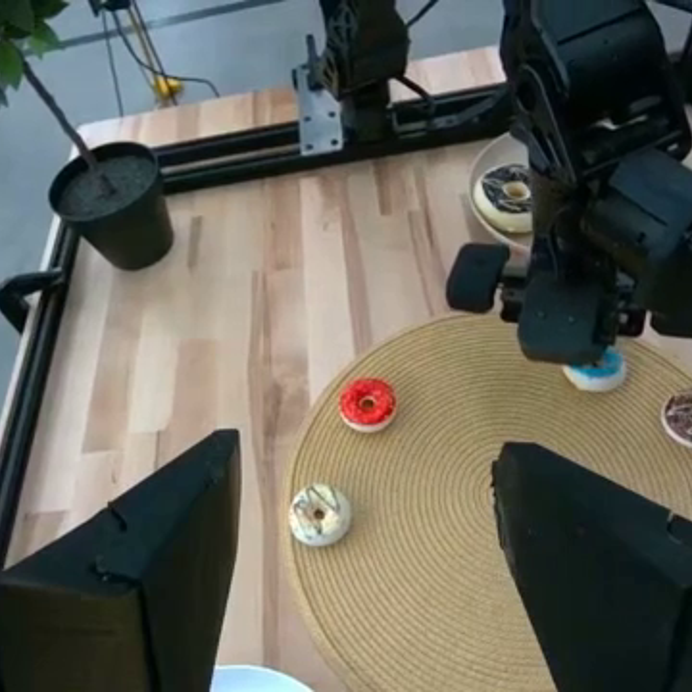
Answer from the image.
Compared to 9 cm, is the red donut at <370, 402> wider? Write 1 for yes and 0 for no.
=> 0
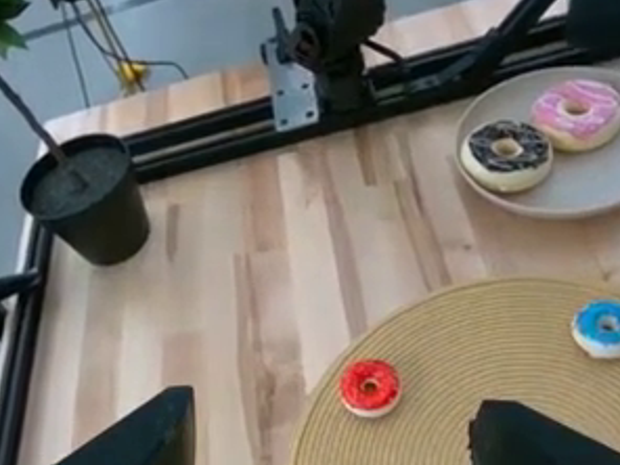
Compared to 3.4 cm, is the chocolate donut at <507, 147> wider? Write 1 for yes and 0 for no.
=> 1
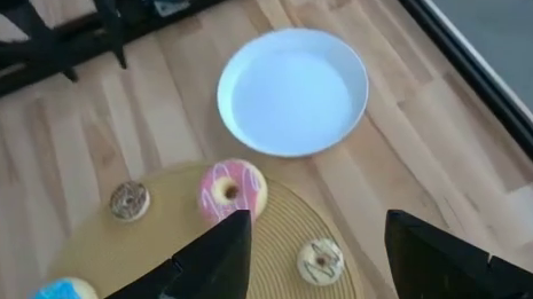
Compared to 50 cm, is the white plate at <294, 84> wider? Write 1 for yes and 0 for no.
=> 0
